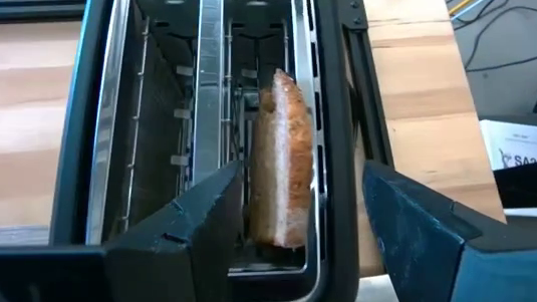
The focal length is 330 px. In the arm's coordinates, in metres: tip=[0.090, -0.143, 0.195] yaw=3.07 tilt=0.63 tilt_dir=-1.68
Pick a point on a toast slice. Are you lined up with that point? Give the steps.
Toast slice: at (281, 161)
Going straight down, the gripper lands at: (301, 187)
Offset right in the picture ≈ -0.009 m
Offset up in the picture ≈ 0.011 m
Picture right, in the arm's axes = (cos(yaw), sin(yaw)) = (cos(3.07), sin(3.07)) = (-0.997, 0.072)
Picture up, in the arm's axes = (-sin(yaw), cos(yaw)) = (-0.072, -0.997)
Move = offset right × picture right + offset up × picture up = -0.009 × (-0.997, 0.072) + 0.011 × (-0.072, -0.997) = (0.008, -0.012) m
Goal = tip + move = (0.090, -0.143) + (0.008, -0.012) = (0.098, -0.155) m
Length of the move = √(0.008² + (-0.012)²) = 0.014 m
Lined up (within 0.02 m)? 0.014 < 0.02, so yes
